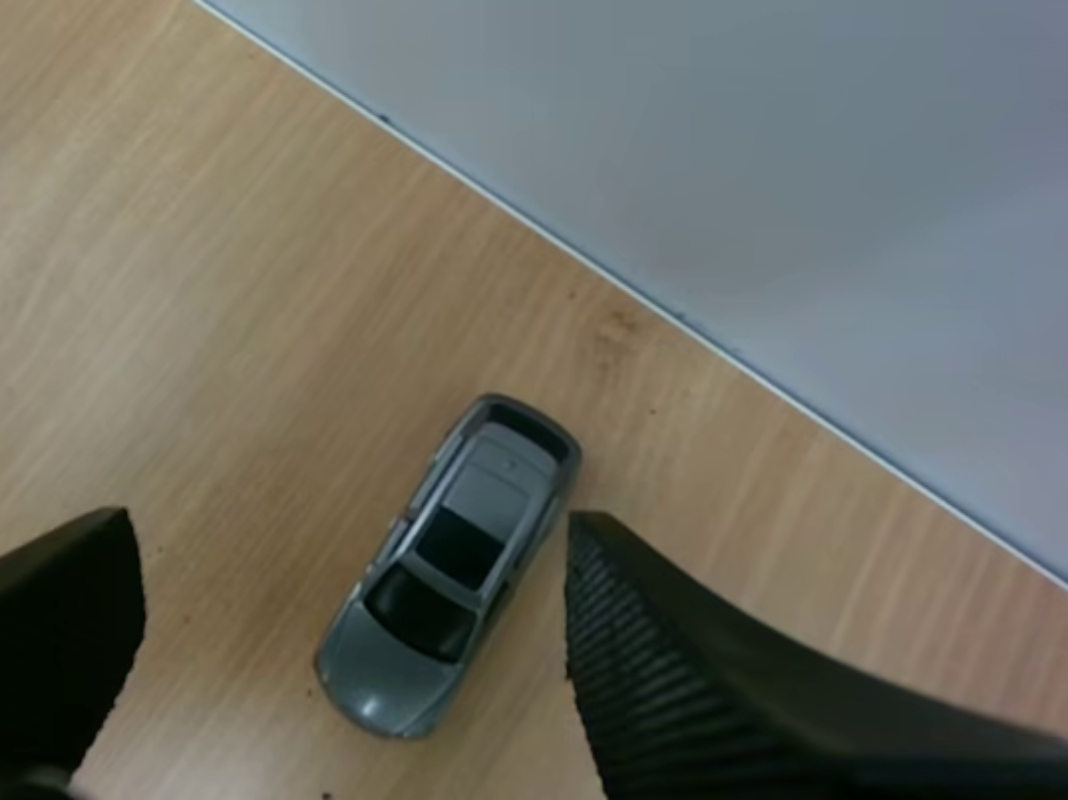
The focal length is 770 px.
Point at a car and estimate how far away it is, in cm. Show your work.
Pixel: (406, 631)
Edge pixels: (356, 723), (536, 412)
Size in the image = sqrt((536 - 356)^2 + (723 - 412)^2) = 359 px
True size ≈ 6.6 cm
Depth = focal length * true size / size in the image = 770 * 6.6 / 359 = 14.2 cm
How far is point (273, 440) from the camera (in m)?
0.161
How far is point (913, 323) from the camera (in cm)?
12.1
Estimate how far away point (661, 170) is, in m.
0.129
